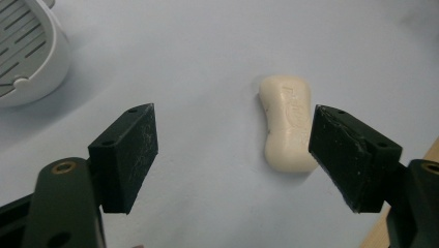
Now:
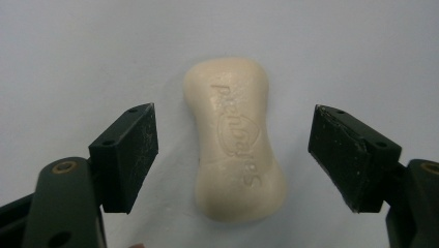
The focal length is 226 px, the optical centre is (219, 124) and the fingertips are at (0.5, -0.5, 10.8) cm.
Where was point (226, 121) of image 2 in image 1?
[291, 107]
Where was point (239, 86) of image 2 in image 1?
[298, 89]
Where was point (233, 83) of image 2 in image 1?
[294, 87]
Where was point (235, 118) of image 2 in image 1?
[296, 106]
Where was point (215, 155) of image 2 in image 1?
[284, 125]
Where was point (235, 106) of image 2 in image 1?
[296, 100]
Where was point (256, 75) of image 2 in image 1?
[305, 86]
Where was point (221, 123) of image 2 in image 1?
[287, 108]
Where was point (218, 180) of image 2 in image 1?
[286, 139]
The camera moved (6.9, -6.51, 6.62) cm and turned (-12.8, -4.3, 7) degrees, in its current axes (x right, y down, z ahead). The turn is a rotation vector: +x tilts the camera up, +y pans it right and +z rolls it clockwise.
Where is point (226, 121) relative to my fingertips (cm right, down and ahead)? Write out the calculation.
In image 1: (291, 107)
Lens distortion: small
Corrected for the turn = (291, 107) rotated by (12.8, 4.3, -7) degrees = (308, 43)
Disparity in x = 308 - 226 = 82 px
Pixels from centre = 308 - 219 = 89 px
Depth = (focal length × move right - pixels from centre × move ahead) / disparity = (226 × 6.9 - 89 × 6.62) / 82 = (1559.4 - 589.18) / 82 = 970.22 / 82 = 11.8 cm
Right of the camera = (x - centre x) × depth / focal length = (226 - 219) × 11.8 / 226 = 0.4 cm
Down from the camera = (y - centre y) × depth / focal length = (121 - 124) × 11.8 / 226 = -0.2 cm
Offset = (right, down, depth) - fingertips = (0.4, -0.2, 11.8) - (0.5, -0.5, 10.8) = (-0.1, 0.3, 1.0) cm
Between the fingers? maybe
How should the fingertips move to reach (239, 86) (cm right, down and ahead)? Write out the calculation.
In image 1: (298, 89)
Lens distortion: small
Corrected for the turn = (298, 89) rotated by (12.8, 4.3, -7) degrees = (315, 21)
Disparity in x = 315 - 239 = 76 px
Pixels from centre = 315 - 219 = 96 px
Depth = (focal length × move right - pixels from centre × move ahead) / disparity = (226 × 6.9 - 96 × 6.62) / 76 = (1559.4 - 635.52) / 76 = 923.88 / 76 = 12.2 cm
Right of the camera = (x - centre x) × depth / focal length = (239 - 219) × 12.2 / 226 = 1.1 cm
Down from the camera = (y - centre y) × depth / focal length = (86 - 124) × 12.2 / 226 = -2.1 cm
Offset = (right, down, depth) - fingertips = (1.1, -2.1, 12.2) - (0.5, -0.5, 10.8) = (0.6, -1.6, 1.4) cm
Between the fingers? no
